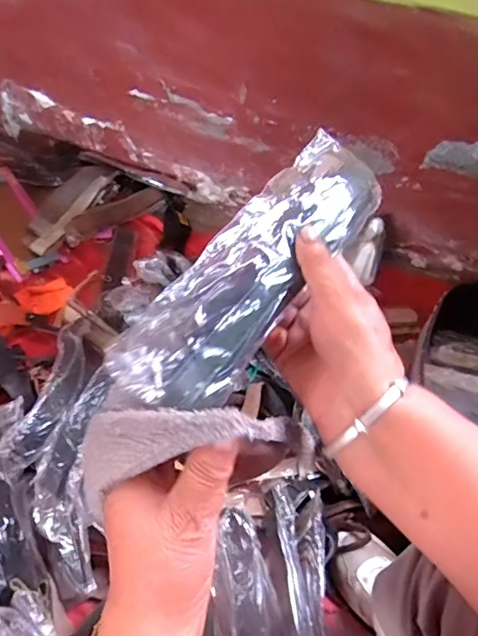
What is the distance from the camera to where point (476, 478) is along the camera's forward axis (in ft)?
0.887

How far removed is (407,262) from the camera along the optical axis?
1119 mm

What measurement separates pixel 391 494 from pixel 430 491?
2.1 cm

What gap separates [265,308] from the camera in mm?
313

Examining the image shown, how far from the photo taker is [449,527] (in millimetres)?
276

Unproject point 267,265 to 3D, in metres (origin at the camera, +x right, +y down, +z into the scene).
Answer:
(0.018, -0.033, 0.317)

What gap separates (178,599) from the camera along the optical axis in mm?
236

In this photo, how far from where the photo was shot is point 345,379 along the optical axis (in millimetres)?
291

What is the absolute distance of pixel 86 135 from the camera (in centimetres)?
117.4

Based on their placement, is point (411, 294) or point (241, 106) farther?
point (411, 294)

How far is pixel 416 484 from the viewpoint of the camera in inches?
10.91

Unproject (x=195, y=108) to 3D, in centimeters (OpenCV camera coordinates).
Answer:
(-8.7, -41.8, 101.9)

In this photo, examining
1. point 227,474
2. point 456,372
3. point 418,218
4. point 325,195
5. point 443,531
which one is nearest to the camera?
point 227,474

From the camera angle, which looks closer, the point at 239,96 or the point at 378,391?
the point at 378,391

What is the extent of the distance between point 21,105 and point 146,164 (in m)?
0.321

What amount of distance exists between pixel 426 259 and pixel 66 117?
33.96 inches

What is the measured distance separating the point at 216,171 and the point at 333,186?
2.610 feet

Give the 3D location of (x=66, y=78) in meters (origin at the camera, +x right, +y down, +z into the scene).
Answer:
(-0.362, -0.502, 1.071)

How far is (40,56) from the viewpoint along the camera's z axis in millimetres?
1058

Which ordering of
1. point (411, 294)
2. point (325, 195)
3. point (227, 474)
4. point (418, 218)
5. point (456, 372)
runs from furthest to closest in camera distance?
1. point (411, 294)
2. point (418, 218)
3. point (456, 372)
4. point (325, 195)
5. point (227, 474)

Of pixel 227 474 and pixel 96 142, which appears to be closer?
pixel 227 474

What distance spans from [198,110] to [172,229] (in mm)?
248

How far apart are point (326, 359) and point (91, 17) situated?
911 millimetres
